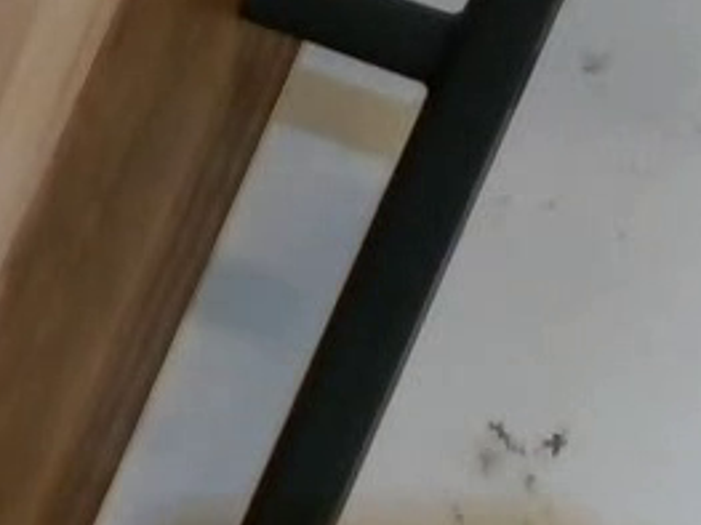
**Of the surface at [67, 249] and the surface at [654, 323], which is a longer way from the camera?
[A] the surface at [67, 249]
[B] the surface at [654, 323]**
B

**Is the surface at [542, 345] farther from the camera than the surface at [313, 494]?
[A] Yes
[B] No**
A

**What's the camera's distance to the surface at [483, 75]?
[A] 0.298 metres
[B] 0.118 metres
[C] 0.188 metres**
A

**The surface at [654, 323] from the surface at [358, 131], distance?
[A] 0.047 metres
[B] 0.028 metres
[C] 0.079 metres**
C

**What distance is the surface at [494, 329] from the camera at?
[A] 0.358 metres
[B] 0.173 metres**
A

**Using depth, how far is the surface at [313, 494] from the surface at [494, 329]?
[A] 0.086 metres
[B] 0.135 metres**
A

